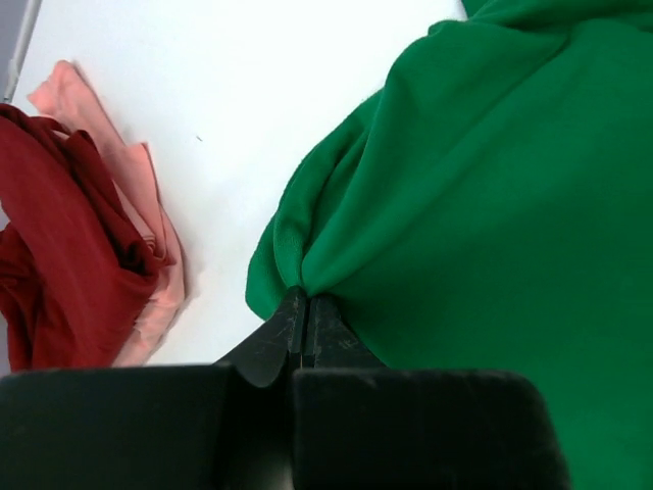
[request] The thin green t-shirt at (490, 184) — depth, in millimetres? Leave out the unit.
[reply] 152
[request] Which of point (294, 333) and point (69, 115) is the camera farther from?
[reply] point (69, 115)
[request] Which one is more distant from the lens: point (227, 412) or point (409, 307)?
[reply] point (409, 307)
